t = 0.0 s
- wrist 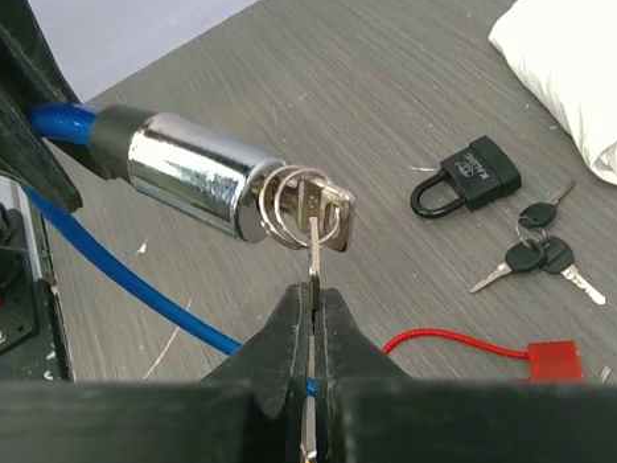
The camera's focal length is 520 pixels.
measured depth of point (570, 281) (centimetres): 38
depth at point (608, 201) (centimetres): 41
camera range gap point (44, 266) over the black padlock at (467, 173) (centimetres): 13
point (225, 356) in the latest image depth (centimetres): 44
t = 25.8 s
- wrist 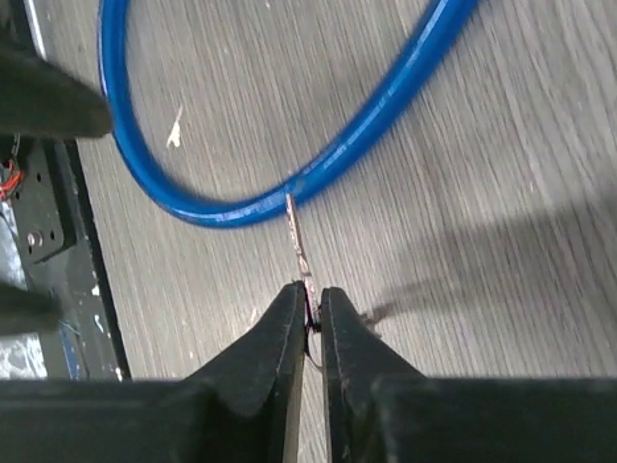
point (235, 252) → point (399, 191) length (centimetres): 9
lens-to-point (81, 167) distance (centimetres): 34
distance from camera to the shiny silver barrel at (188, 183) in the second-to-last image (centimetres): 13
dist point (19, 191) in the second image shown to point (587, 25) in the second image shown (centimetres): 37
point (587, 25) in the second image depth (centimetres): 14
